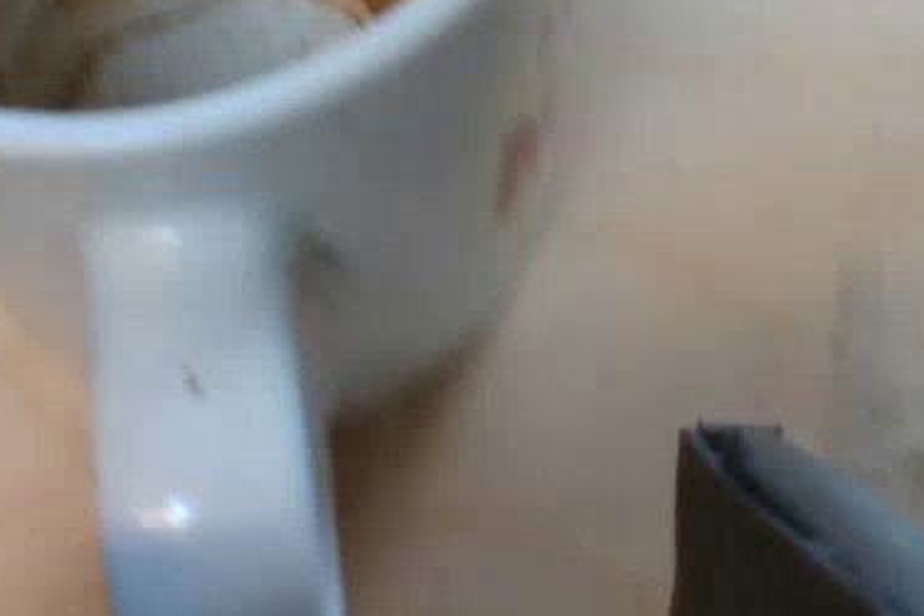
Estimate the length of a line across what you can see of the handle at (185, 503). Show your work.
Physical size ~ 1.8 cm
Endpoints: (99, 513), (327, 489)
Size in pixels = sqrt((327 - 99)**2 + (513 - 489)**2) = 229 px
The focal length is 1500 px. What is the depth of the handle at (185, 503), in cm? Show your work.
Depth = focal length * physical size / size in pixels = 1500 * 1.8 / 229 = 11.8 cm
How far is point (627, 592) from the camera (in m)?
0.182
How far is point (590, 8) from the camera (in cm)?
20.9
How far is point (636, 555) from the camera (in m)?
0.183
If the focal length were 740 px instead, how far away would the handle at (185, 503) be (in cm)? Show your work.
Depth = focal length * physical size / size in pixels = 740 * 1.8 / 229 = 5.8 cm
